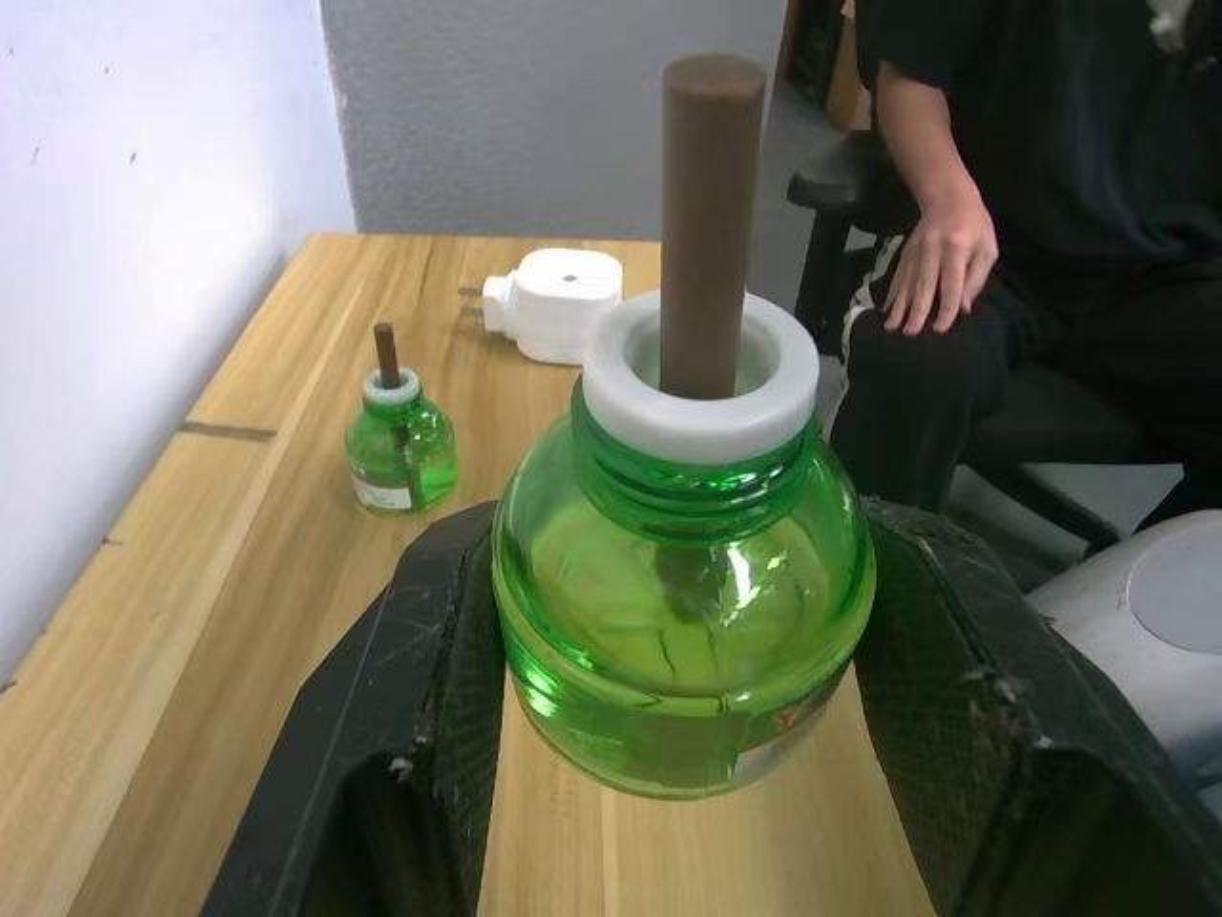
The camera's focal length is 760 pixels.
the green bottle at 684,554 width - 38 mm
